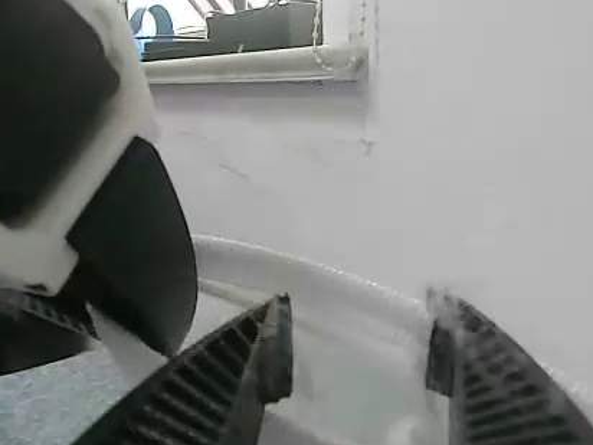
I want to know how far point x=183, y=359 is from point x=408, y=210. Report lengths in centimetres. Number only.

48.2

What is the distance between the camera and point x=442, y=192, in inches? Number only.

21.3

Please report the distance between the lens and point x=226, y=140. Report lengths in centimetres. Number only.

77.3

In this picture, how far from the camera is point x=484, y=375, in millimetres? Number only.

101

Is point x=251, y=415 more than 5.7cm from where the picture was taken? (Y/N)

Y

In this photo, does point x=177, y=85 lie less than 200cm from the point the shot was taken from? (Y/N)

Y

